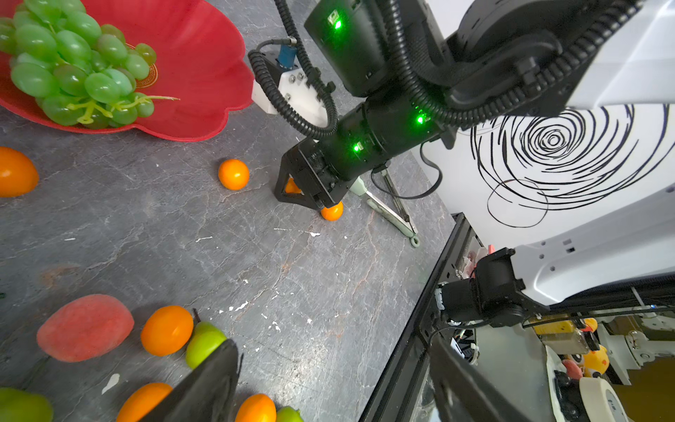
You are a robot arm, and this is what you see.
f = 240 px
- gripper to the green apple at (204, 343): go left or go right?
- left
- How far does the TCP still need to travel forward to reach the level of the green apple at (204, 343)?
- 0.063 m
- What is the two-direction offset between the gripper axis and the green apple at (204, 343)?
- left by 0.101 m, down by 0.080 m
